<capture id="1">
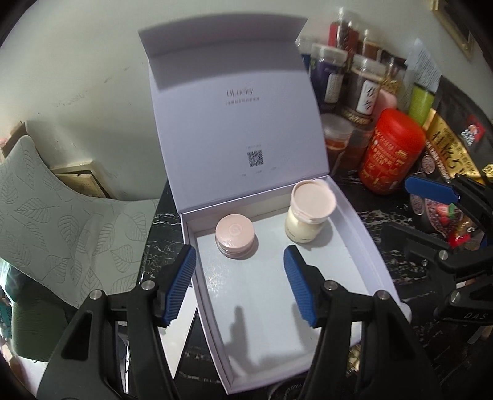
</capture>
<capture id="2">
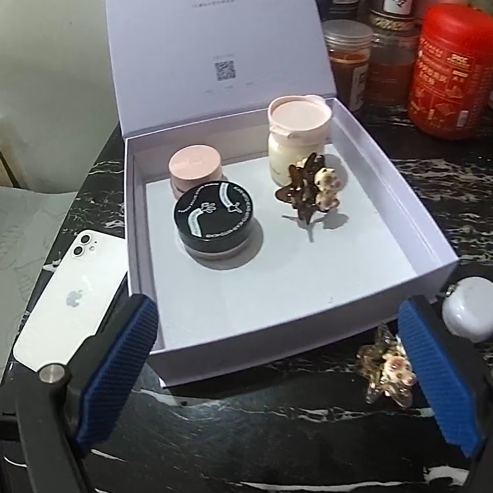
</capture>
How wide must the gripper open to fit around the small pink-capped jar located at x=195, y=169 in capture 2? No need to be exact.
approximately 5 cm
